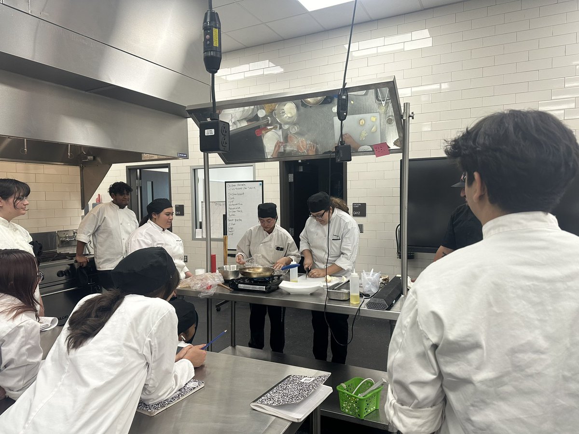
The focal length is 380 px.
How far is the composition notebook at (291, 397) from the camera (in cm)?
148.4
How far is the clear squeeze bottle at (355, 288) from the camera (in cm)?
225.8
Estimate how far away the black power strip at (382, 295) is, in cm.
220.5
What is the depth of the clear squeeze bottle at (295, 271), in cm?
280.7
